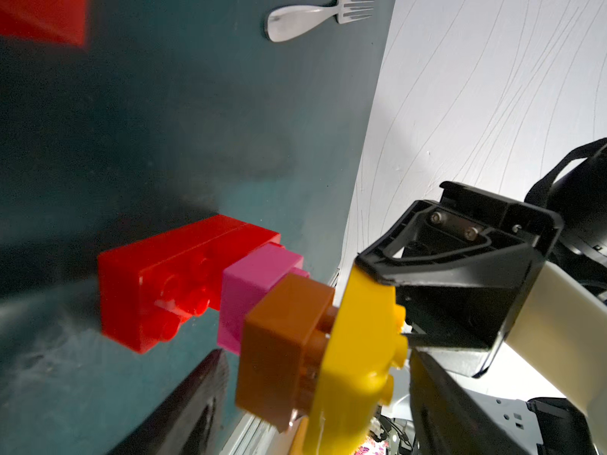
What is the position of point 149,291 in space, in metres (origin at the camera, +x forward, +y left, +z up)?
(0.091, 0.052, -0.020)

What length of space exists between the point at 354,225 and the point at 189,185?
1.907 feet

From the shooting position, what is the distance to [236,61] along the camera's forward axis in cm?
12.7

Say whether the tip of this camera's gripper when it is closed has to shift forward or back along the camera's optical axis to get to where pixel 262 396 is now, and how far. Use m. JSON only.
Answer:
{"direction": "back", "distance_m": 0.018}

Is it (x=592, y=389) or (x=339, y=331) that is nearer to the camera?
(x=339, y=331)

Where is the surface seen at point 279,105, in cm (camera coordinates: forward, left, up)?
(17.8, 1.6, 8.0)

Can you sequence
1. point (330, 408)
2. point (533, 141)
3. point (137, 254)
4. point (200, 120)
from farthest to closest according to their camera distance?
point (533, 141)
point (200, 120)
point (137, 254)
point (330, 408)

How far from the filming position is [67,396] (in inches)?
3.74

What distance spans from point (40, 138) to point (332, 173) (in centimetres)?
32.3

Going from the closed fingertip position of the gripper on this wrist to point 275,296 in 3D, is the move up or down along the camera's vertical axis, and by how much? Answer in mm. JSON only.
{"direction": "up", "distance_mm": 26}

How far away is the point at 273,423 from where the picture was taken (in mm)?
80

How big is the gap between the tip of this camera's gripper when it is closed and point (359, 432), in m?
0.03

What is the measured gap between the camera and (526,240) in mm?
131

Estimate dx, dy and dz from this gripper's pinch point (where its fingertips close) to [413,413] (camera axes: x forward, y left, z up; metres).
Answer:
(0.001, -0.036, -0.020)

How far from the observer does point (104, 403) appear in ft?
0.36

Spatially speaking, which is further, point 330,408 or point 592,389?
point 592,389

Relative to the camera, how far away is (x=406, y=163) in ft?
2.00

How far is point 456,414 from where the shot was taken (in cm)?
6.8

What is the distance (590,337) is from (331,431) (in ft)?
0.43

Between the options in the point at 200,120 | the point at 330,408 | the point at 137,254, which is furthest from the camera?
the point at 200,120

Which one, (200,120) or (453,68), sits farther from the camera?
(453,68)

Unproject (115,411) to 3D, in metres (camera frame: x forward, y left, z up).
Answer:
(0.117, 0.079, -0.074)

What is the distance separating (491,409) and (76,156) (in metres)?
0.52

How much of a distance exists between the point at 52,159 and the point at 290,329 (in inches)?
3.05

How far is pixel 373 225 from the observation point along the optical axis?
2.151ft

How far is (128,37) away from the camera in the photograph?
0.08 m

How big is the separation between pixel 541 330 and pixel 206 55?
0.21 meters
